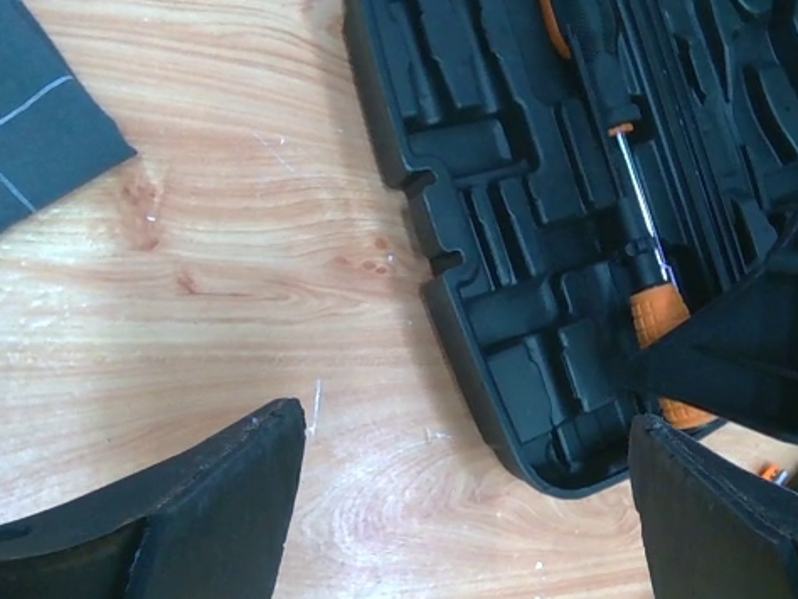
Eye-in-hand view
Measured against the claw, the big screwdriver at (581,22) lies right.
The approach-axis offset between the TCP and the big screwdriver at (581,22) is twenty-two centimetres.
